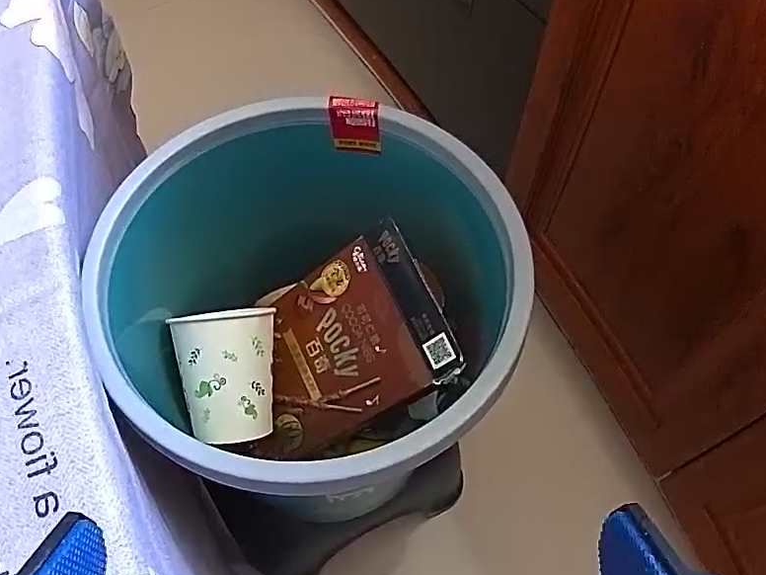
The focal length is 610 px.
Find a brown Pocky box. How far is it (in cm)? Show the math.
Position in the image: (363, 340)
Opposite edges: (295, 286), (370, 420)
Size in pixels = sqrt((370 - 295)**2 + (420 - 286)**2) = 154 px
True size ~ 10.1 cm
Depth = focal length * true size / size in pixels = 610 * 10.1 / 154 = 40.0 cm
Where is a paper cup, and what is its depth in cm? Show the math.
Position in the image: (221, 349)
Opposite edges: (181, 384), (270, 370)
Size in pixels = sqrt((270 - 181)**2 + (384 - 370)**2) = 90 px
True size ~ 5.7 cm
Depth = focal length * true size / size in pixels = 610 * 5.7 / 90 = 38.6 cm
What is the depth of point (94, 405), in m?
0.214
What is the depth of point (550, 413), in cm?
71.5
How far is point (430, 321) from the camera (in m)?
0.349
